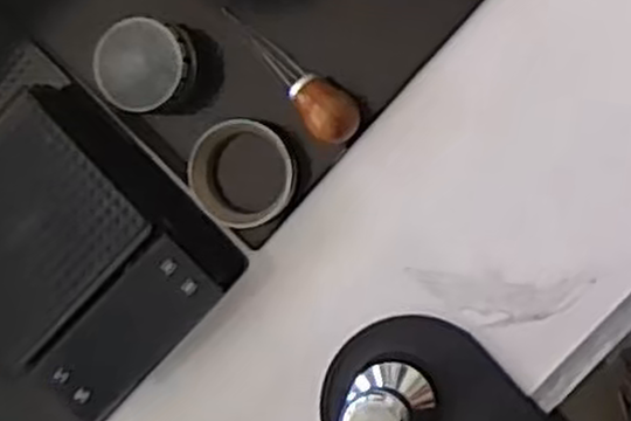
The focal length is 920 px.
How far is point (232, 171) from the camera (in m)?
0.605
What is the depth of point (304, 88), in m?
0.596
